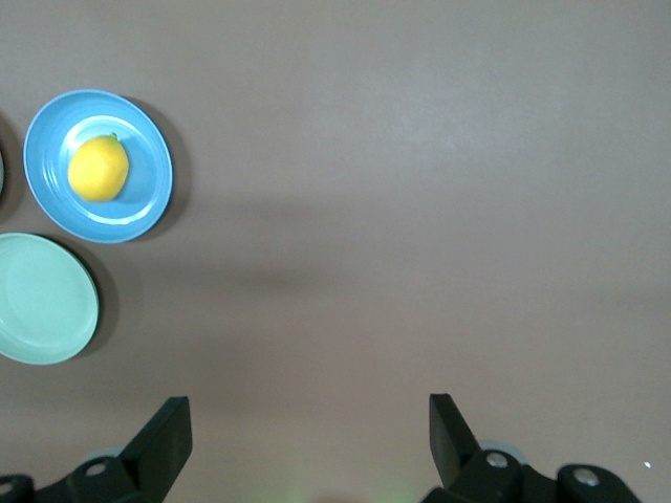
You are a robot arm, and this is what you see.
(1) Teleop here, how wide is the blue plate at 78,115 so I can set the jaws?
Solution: 7.9 inches
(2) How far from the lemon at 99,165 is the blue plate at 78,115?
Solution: 3.7 inches
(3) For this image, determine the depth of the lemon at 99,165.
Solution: 19.6 inches
